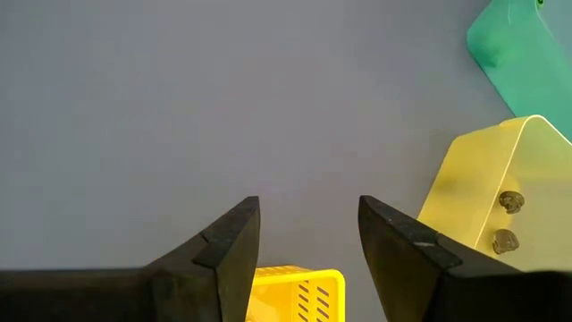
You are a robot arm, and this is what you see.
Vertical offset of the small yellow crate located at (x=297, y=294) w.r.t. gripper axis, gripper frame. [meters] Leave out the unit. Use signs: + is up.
-0.12
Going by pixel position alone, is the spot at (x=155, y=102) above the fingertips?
yes
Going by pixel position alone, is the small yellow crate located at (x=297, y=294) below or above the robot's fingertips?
below
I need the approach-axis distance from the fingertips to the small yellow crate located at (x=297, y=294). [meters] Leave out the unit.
0.07
